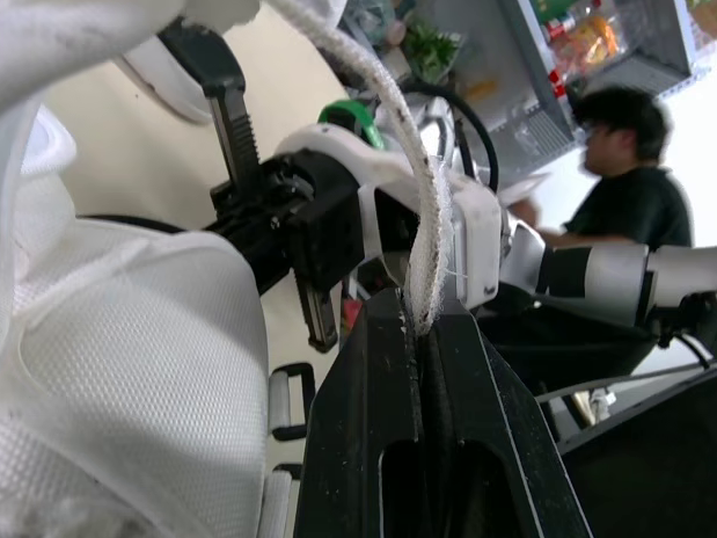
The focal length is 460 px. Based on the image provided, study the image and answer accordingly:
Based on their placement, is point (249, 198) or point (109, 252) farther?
point (249, 198)

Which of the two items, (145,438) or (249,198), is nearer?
(145,438)

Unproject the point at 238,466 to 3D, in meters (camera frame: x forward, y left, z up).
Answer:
(0.102, 0.027, -0.044)

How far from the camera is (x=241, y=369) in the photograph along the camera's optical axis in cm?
12.4

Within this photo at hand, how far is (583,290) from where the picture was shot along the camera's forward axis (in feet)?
1.111

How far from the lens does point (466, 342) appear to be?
0.229ft

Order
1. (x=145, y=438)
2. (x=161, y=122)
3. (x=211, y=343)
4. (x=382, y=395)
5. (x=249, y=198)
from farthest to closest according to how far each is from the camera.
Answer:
(x=161, y=122), (x=249, y=198), (x=211, y=343), (x=145, y=438), (x=382, y=395)

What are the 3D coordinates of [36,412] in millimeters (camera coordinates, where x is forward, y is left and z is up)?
(75, 53, -24)

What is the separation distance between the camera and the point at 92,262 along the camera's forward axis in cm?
10.5

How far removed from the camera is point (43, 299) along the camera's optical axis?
3.52 inches

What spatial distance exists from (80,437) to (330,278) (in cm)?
11.3

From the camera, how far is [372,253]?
0.194m

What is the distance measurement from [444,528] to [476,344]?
2.6 cm

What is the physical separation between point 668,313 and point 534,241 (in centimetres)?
10.9

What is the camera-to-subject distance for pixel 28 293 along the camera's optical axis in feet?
0.295

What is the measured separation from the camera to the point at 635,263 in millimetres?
329

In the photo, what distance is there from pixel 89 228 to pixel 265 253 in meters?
0.064

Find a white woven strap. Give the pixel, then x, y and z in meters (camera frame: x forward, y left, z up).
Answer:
[431,222], at (0.075, -0.012, 0.008)
